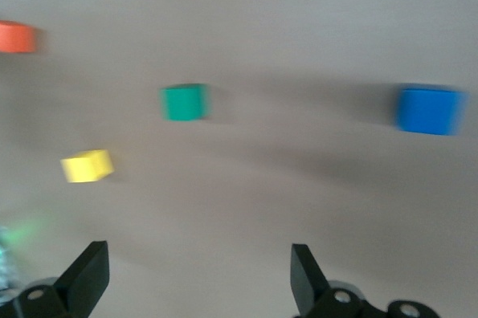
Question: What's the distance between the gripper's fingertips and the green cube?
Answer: Something like 0.315 m.

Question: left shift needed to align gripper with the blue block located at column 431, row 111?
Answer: No

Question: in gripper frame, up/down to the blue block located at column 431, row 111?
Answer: Go 0.067 m up.

